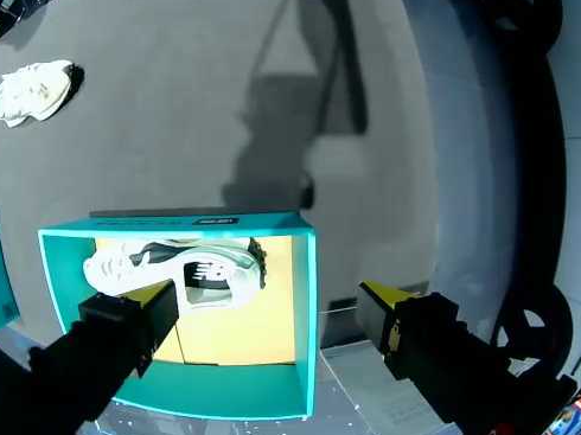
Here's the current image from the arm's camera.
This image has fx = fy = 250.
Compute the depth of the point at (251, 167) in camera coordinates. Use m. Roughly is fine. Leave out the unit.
0.37
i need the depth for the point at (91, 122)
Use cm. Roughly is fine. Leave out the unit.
32
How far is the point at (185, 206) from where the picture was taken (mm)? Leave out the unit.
367
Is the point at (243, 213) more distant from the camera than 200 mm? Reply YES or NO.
YES
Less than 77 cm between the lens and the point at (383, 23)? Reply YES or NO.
YES
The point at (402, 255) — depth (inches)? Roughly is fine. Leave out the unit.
17
